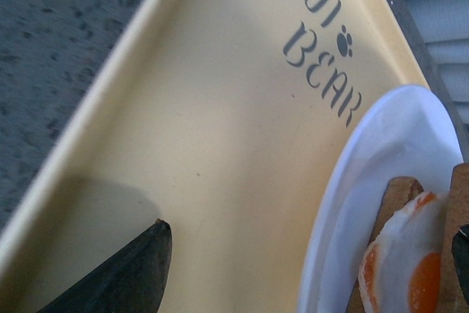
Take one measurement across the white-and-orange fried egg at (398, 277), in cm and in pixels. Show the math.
Actual size ~ 3.5 cm
Opposite edges: (358, 272), (438, 282)
Apparent size = sqrt((438 - 358)**2 + (282 - 272)**2) = 81 px
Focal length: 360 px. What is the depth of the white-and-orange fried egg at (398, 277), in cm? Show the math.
Depth = focal length * actual size / apparent size = 360 * 3.5 / 81 = 15.6 cm
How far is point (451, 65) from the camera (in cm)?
30.8
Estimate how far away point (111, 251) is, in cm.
9.5
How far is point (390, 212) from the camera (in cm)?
18.2
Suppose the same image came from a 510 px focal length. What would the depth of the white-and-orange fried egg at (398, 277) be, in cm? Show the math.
Depth = focal length * actual size / apparent size = 510 * 3.5 / 81 = 22.0 cm
